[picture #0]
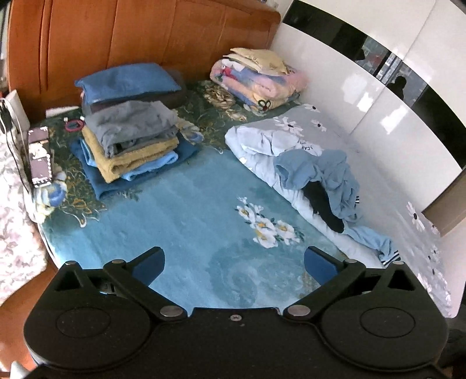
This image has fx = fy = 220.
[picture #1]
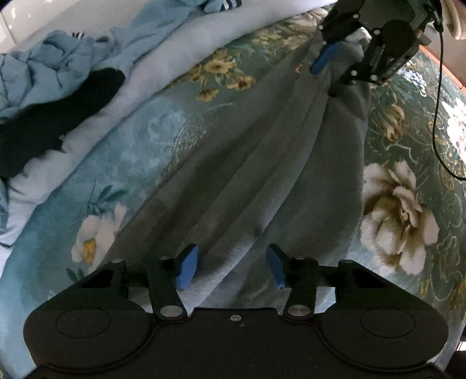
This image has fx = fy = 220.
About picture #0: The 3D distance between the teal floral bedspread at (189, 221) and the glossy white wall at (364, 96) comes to 176.4 cm.
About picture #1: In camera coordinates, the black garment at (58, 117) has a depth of 18.3 cm.
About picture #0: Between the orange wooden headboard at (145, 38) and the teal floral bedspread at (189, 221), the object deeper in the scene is the orange wooden headboard.
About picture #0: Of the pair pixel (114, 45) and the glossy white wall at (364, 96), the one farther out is the glossy white wall at (364, 96).
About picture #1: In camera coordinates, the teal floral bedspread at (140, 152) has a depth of 24.8 cm.
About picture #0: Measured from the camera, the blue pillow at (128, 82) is 66.7 cm away.
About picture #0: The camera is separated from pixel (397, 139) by 145.8 cm.
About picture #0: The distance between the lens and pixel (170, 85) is 80.1 cm.
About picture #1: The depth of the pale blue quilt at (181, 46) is 26.7 cm.
